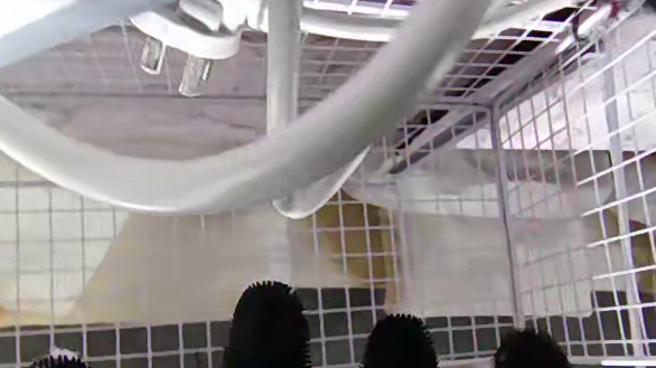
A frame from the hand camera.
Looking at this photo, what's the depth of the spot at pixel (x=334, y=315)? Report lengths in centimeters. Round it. 76 centimeters
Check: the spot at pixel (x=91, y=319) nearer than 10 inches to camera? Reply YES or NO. NO
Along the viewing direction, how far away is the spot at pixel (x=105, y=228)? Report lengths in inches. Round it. 29 inches
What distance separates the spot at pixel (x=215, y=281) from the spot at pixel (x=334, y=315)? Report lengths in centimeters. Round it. 15 centimeters
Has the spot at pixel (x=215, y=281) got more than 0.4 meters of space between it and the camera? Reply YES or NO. YES
